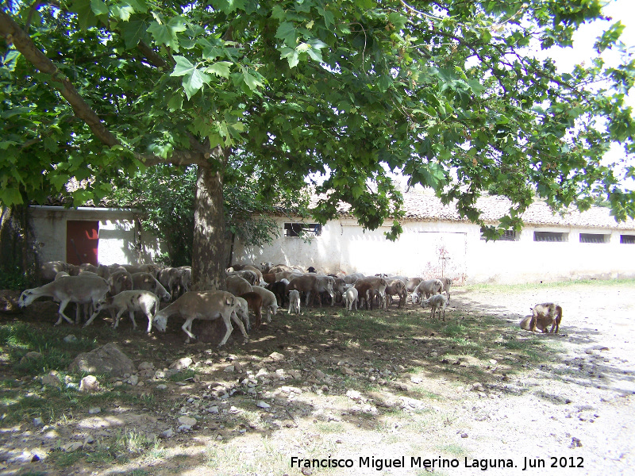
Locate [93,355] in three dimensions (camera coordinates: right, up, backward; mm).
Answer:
(-2908, -1528, -6023)

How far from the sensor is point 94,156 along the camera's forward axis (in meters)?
4.69

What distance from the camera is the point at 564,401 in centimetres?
567

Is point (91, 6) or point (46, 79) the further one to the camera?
point (46, 79)

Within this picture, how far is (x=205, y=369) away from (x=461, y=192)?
5244mm

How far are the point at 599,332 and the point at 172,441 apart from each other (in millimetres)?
9778

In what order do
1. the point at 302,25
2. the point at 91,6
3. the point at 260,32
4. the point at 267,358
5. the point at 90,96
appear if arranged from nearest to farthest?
the point at 91,6, the point at 302,25, the point at 260,32, the point at 90,96, the point at 267,358

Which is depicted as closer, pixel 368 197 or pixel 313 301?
pixel 368 197

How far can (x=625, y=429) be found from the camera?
4.89 meters

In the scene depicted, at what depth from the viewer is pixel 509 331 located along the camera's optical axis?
33.4 feet

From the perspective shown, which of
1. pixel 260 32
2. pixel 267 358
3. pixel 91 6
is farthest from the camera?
pixel 267 358

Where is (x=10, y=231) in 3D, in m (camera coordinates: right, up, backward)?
(-7.32, 0.16, -11.08)

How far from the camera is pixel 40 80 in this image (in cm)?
466

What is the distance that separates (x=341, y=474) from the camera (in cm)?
383

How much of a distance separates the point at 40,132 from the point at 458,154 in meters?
5.13

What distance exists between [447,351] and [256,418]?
14.2 ft

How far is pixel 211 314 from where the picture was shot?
25.8 feet

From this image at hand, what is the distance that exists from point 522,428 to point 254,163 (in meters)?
7.57

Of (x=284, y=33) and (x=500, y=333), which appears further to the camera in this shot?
(x=500, y=333)

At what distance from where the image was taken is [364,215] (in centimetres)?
999

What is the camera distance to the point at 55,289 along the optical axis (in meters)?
8.97

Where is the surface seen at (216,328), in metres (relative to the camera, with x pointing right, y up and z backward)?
(-1.79, -1.61, -8.21)

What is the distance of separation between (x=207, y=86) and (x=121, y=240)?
13.3m
